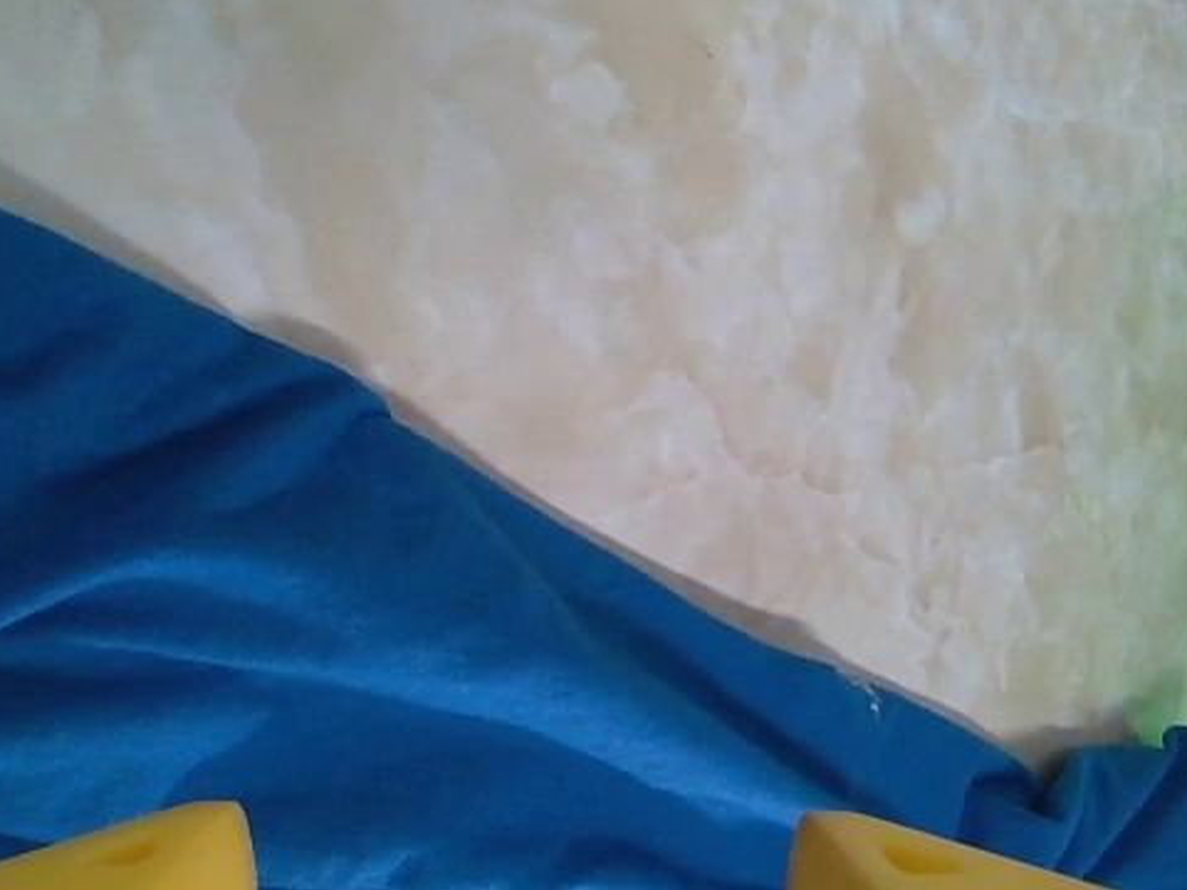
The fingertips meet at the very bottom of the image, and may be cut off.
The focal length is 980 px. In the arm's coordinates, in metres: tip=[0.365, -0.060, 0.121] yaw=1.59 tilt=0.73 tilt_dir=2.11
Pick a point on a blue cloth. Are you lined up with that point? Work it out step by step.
Blue cloth: at (92, 557)
Spot straight below the gripper: (192, 654)
Error right in the image ≈ -0.015 m
Error up in the image ≈ 0.017 m
Image right, in the arm's axes = (cos(yaw), sin(yaw)) = (cos(1.59), sin(1.59)) = (-0.019, 1.000)
Image up, in the arm's axes = (-sin(yaw), cos(yaw)) = (-1.000, -0.019)
Move = error right × image right + error up × image up = -0.015 × (-0.019, 1.000) + 0.017 × (-1.000, -0.019) = (-0.017, -0.015) m
Goal = tip + move = (0.365, -0.060) + (-0.017, -0.015) = (0.348, -0.075) m
Length of the move = √((-0.017)² + (-0.015)²) = 0.023 m
Lined up (within 0.02 m)? 0.023 ≥ 0.02, so no
